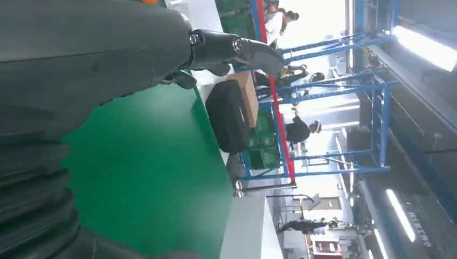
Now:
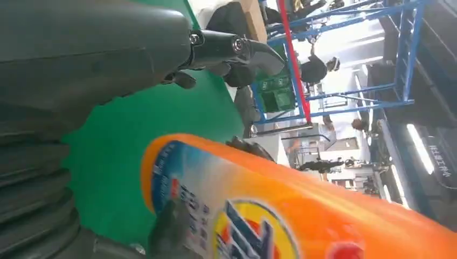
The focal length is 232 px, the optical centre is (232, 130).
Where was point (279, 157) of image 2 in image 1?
[264, 219]
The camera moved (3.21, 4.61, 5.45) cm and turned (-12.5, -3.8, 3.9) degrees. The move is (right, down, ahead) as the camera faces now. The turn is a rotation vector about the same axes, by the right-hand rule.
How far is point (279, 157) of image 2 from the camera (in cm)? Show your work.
Match in image 1: (264, 219)
Lens distortion: small
Corrected for the turn = (264, 219) rotated by (12.5, 3.8, -3.9) degrees = (282, 163)
Parallax in y = 163 - 157 = 6 px, too small to triangulate
Depth by eye ≈ 145.8 cm
